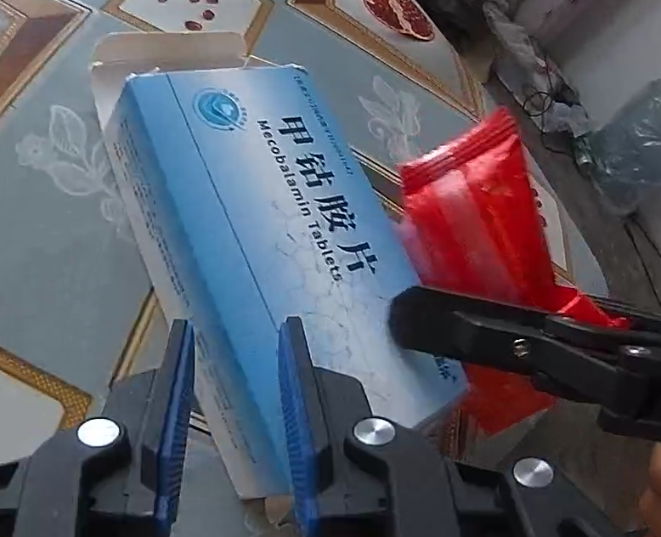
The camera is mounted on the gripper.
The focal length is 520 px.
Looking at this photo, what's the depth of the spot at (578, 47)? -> 63.3 in
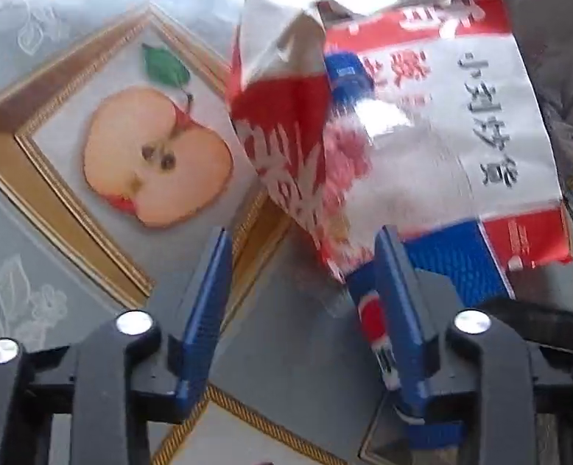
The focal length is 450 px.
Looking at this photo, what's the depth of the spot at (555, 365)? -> 3.0 in
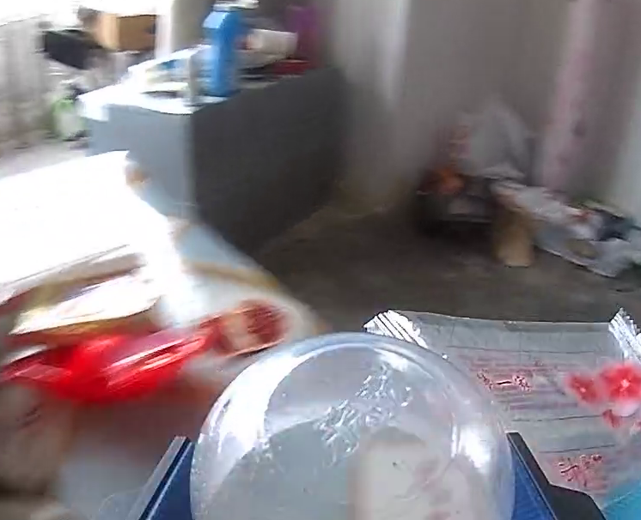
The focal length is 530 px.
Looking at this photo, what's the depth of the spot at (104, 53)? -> 66.9 in
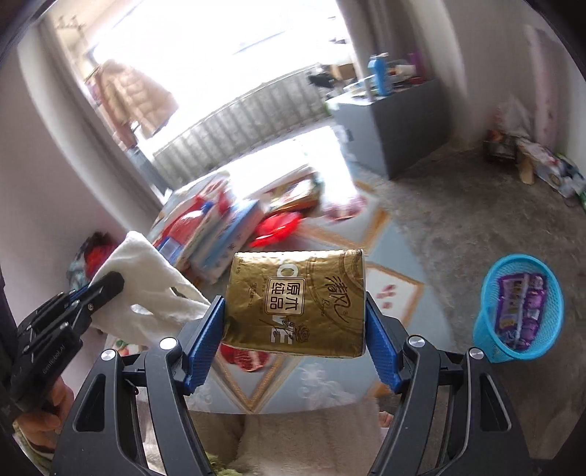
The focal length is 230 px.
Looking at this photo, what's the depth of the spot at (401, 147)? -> 39.0 in
